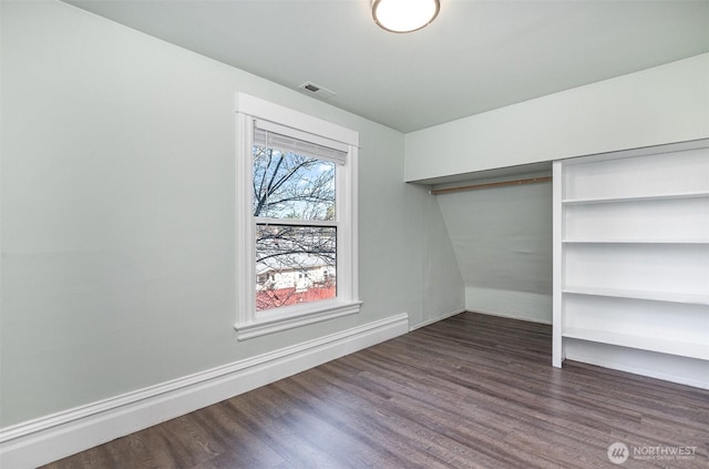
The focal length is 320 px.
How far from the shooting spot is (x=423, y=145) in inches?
150

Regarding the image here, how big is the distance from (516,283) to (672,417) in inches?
101

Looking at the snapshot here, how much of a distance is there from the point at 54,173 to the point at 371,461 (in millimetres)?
2293

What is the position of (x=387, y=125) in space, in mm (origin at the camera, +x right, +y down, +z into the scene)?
(374, -1244, 3719)

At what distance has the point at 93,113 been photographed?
6.16 feet

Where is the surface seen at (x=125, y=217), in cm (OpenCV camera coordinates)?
(-139, -10, 197)

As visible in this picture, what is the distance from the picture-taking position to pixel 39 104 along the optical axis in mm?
1716

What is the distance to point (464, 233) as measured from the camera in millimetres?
4562

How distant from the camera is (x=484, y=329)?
13.6 feet

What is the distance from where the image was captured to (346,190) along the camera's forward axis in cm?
331

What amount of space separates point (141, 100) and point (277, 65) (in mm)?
955

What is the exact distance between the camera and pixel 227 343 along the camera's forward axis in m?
2.43

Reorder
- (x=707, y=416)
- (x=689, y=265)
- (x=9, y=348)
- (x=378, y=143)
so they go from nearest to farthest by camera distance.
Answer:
(x=9, y=348) < (x=707, y=416) < (x=689, y=265) < (x=378, y=143)

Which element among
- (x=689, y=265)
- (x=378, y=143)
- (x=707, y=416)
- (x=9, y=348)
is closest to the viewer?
(x=9, y=348)

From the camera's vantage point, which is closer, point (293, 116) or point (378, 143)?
point (293, 116)

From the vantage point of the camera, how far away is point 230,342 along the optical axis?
2447 millimetres

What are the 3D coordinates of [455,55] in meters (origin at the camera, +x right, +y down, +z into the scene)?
(0.71, -1.25, 2.28)

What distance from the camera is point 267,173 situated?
2744 mm

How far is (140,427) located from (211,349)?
0.57m

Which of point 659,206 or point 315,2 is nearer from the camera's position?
point 315,2

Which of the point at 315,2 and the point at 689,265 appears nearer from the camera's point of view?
the point at 315,2

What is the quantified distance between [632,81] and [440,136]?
64.5 inches

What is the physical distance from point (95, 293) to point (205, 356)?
2.68 ft
